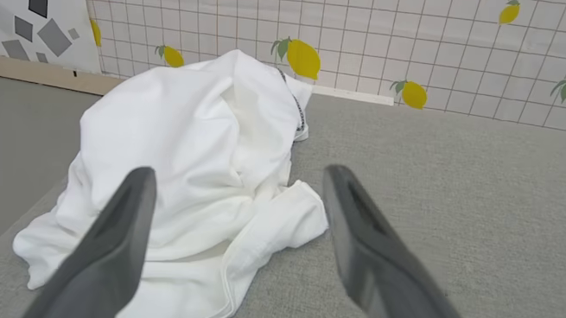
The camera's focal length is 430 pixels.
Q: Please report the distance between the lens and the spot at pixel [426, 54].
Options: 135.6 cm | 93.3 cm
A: 93.3 cm
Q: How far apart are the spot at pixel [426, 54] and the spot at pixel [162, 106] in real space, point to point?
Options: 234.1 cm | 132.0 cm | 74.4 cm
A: 74.4 cm
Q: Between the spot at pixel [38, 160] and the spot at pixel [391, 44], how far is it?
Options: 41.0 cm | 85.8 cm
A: 85.8 cm
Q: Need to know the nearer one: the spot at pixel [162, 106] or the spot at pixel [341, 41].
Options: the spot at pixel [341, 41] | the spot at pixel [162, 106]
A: the spot at pixel [162, 106]
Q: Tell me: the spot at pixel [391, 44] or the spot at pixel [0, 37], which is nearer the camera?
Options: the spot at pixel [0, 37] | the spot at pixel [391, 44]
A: the spot at pixel [391, 44]
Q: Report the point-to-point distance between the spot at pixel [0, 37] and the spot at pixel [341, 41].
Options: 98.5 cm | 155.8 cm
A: 98.5 cm
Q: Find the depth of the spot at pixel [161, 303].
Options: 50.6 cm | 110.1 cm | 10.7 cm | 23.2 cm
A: 23.2 cm
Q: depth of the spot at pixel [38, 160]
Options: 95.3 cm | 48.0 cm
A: 95.3 cm
